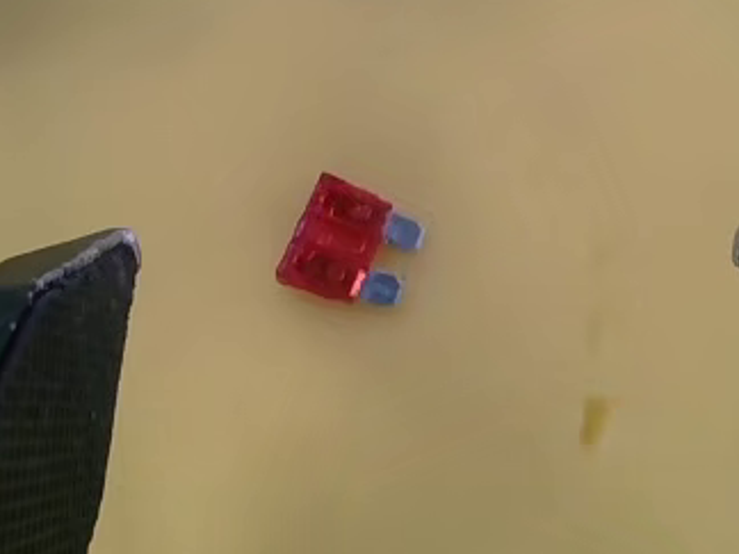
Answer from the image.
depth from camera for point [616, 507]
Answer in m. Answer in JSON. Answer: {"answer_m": 0.122}
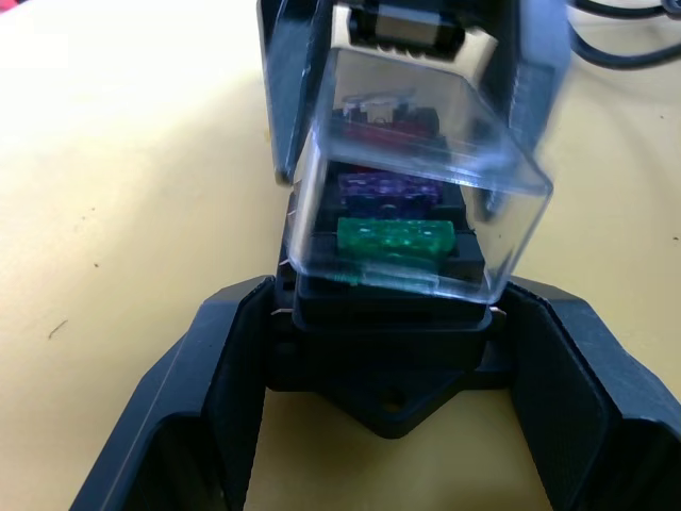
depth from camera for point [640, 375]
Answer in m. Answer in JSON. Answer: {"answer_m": 0.060}
